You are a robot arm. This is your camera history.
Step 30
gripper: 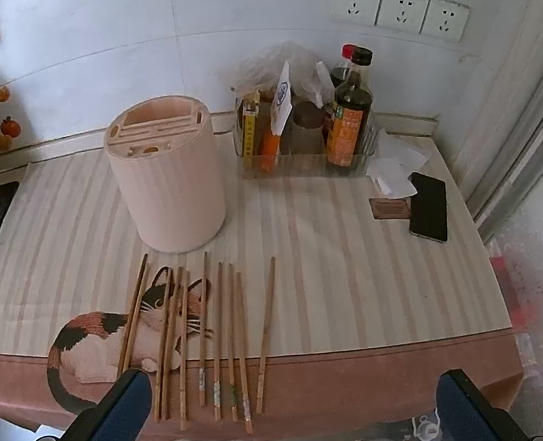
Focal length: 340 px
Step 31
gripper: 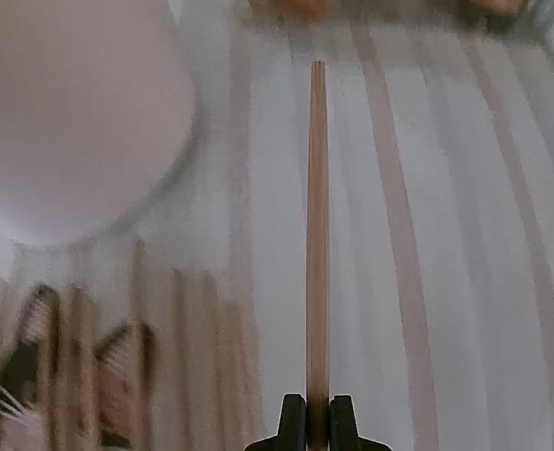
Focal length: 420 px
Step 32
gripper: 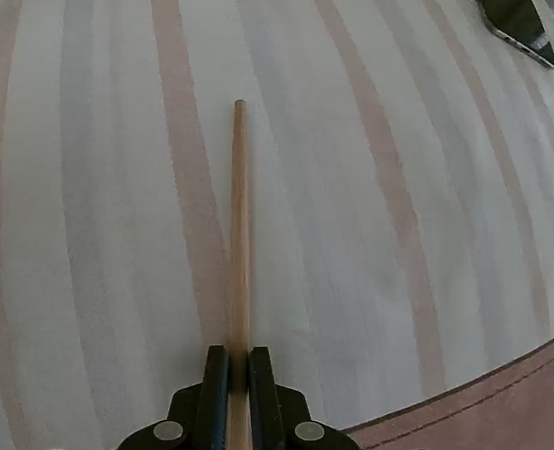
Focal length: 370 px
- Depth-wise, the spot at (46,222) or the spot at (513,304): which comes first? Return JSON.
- {"answer": "spot at (46,222)"}
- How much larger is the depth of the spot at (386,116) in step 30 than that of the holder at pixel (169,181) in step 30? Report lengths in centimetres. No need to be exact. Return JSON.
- {"answer_cm": 30}
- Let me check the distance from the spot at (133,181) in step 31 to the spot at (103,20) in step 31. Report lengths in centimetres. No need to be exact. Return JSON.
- {"answer_cm": 9}
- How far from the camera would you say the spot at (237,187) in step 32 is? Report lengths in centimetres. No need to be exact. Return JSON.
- {"answer_cm": 14}
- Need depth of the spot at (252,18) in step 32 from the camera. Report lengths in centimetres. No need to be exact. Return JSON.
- {"answer_cm": 16}
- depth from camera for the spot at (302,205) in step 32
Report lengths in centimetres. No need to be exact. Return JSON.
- {"answer_cm": 14}
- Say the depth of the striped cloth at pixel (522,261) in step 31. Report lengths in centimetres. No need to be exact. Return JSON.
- {"answer_cm": 20}
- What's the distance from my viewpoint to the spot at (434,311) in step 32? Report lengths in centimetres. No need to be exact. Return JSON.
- {"answer_cm": 14}
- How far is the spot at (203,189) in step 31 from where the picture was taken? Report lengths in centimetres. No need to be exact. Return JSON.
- {"answer_cm": 22}
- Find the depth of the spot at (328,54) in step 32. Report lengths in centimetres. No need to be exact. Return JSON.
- {"answer_cm": 16}
